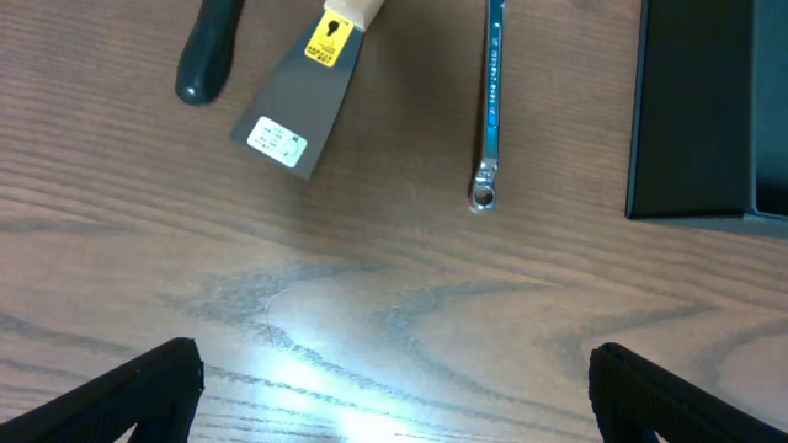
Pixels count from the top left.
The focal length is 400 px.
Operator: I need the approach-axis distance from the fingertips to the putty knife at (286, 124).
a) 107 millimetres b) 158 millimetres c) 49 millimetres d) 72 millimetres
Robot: b) 158 millimetres
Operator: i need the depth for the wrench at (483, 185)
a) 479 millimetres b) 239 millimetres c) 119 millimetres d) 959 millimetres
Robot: b) 239 millimetres
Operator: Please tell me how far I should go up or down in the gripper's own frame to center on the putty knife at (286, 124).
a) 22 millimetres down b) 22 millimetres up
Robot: b) 22 millimetres up
